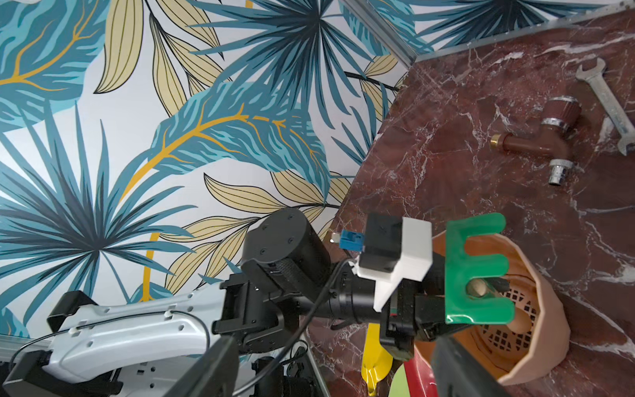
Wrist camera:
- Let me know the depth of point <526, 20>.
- 17.9 in
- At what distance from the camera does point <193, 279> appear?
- 28.1 in
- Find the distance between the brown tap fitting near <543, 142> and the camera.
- 12.9 in
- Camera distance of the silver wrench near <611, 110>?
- 11.6 in
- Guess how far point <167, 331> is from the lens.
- 11.0 in
